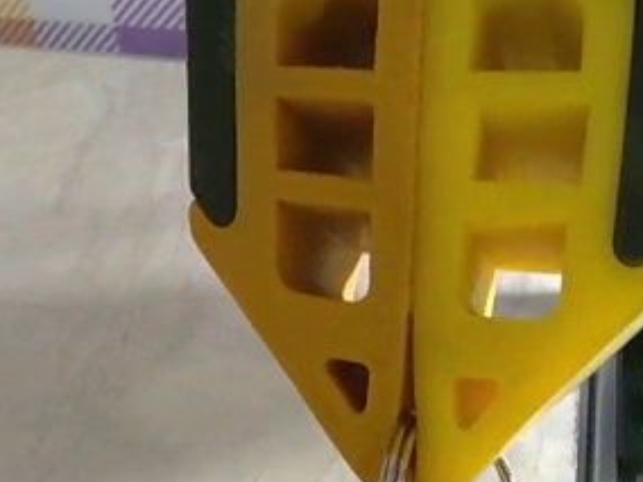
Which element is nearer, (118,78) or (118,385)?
(118,385)

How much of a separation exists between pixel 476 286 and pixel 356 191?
0.016 m

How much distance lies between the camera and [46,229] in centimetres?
57.6

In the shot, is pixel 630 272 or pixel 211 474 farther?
pixel 211 474

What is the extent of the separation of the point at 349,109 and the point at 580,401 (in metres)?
0.390

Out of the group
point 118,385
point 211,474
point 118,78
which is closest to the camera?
point 211,474

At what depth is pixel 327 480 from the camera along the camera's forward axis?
0.419 m

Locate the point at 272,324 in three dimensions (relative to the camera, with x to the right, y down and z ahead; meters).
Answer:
(-0.005, 0.009, 0.096)

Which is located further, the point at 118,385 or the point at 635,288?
the point at 118,385

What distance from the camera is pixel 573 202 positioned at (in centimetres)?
8.4

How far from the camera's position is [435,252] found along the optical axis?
88 mm

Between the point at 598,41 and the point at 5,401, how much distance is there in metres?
0.441

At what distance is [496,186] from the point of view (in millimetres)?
86

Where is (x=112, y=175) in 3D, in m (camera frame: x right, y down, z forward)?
(-0.146, -0.046, 0.618)

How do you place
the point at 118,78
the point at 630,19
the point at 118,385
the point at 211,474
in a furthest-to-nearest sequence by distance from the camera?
the point at 118,78 > the point at 118,385 > the point at 211,474 > the point at 630,19

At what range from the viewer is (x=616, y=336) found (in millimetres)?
85

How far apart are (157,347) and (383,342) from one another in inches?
16.27

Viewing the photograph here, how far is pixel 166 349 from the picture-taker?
1.604 feet

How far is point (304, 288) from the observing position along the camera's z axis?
97 millimetres

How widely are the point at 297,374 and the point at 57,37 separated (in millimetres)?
835

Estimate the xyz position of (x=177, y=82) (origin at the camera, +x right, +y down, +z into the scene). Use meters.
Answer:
(-0.115, -0.127, 0.713)

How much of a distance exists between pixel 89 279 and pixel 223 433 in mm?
149

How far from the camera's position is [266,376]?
47.1 centimetres
